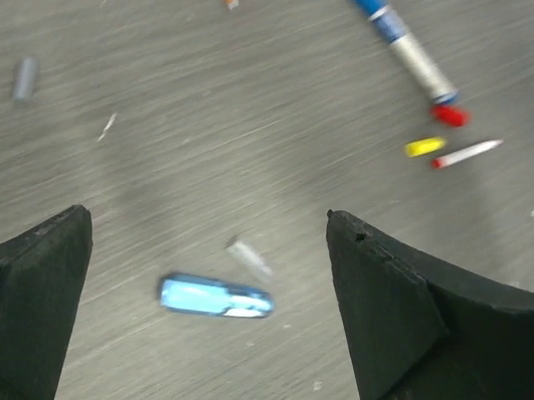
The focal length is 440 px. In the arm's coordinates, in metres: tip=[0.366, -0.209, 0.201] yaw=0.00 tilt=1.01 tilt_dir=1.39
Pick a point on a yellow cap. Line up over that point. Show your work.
Yellow cap: pixel (420, 148)
Where the gripper would land: (140, 211)
Gap right in the picture ≈ 0.253 m
Gap up in the picture ≈ 0.058 m
Picture right, in the arm's axes = (cos(yaw), sin(yaw)) = (cos(0.00), sin(0.00)) = (1.000, 0.000)
Picture up, in the arm's axes = (-sin(yaw), cos(yaw)) = (0.000, 1.000)
Move = gap right · picture right + gap up · picture up = 0.253 · (1.000, 0.000) + 0.058 · (0.000, 1.000) = (0.253, 0.058) m
Goal = tip + move = (0.366, -0.209) + (0.253, 0.058) = (0.619, -0.151) m
Distance to move = √(0.253² + 0.058²) = 0.260 m
Lined up to begin with (within 0.02 m)? 0.260 ≥ 0.02, so no
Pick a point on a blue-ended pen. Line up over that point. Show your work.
Blue-ended pen: pixel (435, 83)
Where the gripper would land: (140, 211)
Gap right in the picture ≈ 0.269 m
Gap up in the picture ≈ 0.119 m
Picture right, in the arm's axes = (cos(yaw), sin(yaw)) = (cos(0.00), sin(0.00)) = (1.000, 0.000)
Picture up, in the arm's axes = (-sin(yaw), cos(yaw)) = (0.000, 1.000)
Move = gap right · picture right + gap up · picture up = 0.269 · (1.000, 0.000) + 0.119 · (0.000, 1.000) = (0.269, 0.119) m
Goal = tip + move = (0.366, -0.209) + (0.269, 0.119) = (0.635, -0.090) m
Distance to move = √(0.269² + 0.119²) = 0.294 m
Lined up to begin with (within 0.02 m)? 0.294 ≥ 0.02, so no
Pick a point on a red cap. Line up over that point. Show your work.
Red cap: pixel (454, 116)
Where the gripper would land: (140, 211)
Gap right in the picture ≈ 0.291 m
Gap up in the picture ≈ 0.090 m
Picture right, in the arm's axes = (cos(yaw), sin(yaw)) = (cos(0.00), sin(0.00)) = (1.000, 0.000)
Picture up, in the arm's axes = (-sin(yaw), cos(yaw)) = (0.000, 1.000)
Move = gap right · picture right + gap up · picture up = 0.291 · (1.000, 0.000) + 0.090 · (0.000, 1.000) = (0.291, 0.090) m
Goal = tip + move = (0.366, -0.209) + (0.291, 0.090) = (0.657, -0.119) m
Distance to move = √(0.291² + 0.090²) = 0.305 m
Lined up to begin with (within 0.02 m)? 0.305 ≥ 0.02, so no
